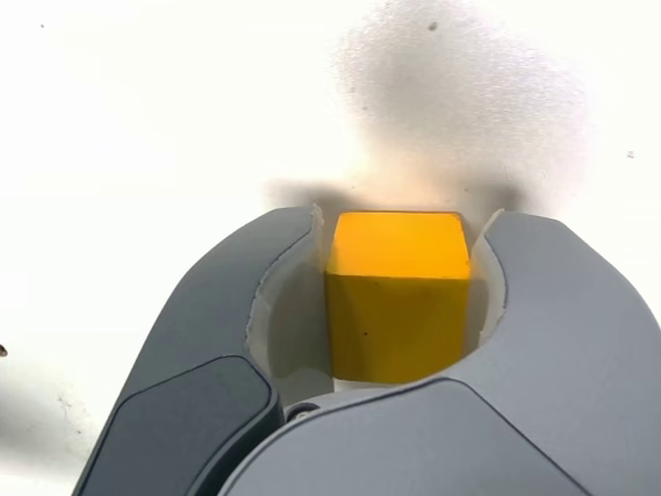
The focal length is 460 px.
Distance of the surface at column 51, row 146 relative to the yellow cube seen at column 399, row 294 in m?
0.14 metres
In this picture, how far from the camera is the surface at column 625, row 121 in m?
0.14 metres
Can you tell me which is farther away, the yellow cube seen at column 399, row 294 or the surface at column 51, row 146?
The surface at column 51, row 146
